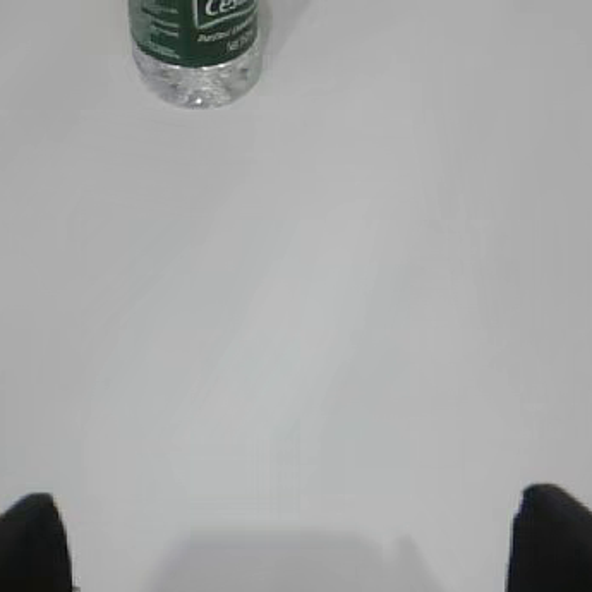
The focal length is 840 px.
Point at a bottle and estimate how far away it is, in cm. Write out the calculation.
Location: (194, 47)
Endpoints: (134, 54), (261, 54)
Size in pixels = 261 − 134 = 127 px
True size ≈ 5.9 cm
Depth = focal length × true size / size in pixels = 840 × 5.9 / 127 = 39.0 cm
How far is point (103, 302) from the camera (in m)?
0.327
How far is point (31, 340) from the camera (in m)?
0.317
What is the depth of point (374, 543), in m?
0.285
